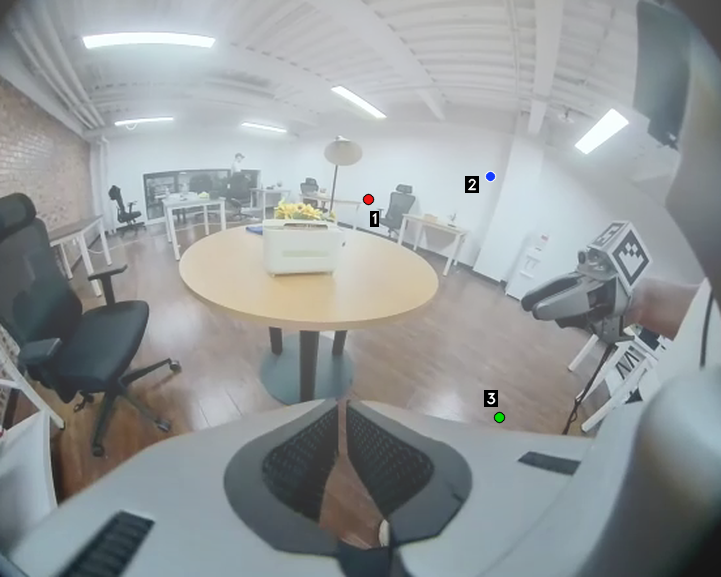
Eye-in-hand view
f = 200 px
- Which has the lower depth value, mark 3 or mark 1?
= mark 3
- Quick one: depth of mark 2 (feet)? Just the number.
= 10.0
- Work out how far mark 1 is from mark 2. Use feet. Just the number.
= 8.5
